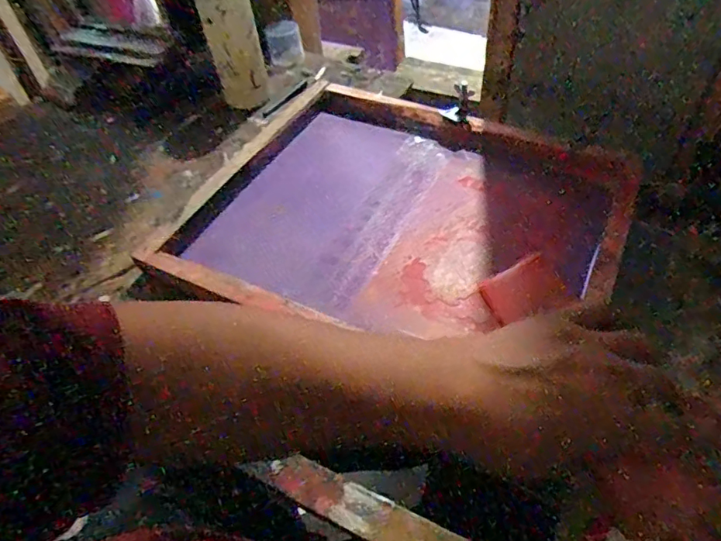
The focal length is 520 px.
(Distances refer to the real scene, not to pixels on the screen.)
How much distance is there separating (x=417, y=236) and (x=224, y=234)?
26.1cm

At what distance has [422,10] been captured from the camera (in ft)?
8.313

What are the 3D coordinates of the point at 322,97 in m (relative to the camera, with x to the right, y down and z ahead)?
(-0.063, -0.291, 0.863)

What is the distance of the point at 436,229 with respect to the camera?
2.258ft

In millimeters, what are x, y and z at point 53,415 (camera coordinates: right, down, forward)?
(-258, 121, 465)

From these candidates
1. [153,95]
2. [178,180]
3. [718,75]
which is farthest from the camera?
[153,95]

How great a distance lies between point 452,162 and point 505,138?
0.300 ft

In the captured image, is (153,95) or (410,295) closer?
(410,295)

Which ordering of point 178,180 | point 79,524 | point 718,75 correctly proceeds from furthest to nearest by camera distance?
point 178,180
point 718,75
point 79,524

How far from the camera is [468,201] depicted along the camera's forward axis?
71.8cm

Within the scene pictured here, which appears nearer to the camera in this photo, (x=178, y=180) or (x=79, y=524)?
(x=79, y=524)

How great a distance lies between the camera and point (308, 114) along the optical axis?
84.3 centimetres

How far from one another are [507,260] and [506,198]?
117 mm

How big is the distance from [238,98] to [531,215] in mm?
541

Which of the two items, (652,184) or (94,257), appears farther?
(94,257)

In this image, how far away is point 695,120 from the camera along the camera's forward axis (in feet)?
2.031

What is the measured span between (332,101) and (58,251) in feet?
1.499

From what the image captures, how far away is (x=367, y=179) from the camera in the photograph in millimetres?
766

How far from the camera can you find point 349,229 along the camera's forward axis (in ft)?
2.306

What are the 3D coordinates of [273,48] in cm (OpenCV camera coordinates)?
(-16.8, -43.6, 101.2)

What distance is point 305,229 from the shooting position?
717mm

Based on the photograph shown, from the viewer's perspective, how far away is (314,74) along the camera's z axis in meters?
0.974

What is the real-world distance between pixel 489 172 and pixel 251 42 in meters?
0.434
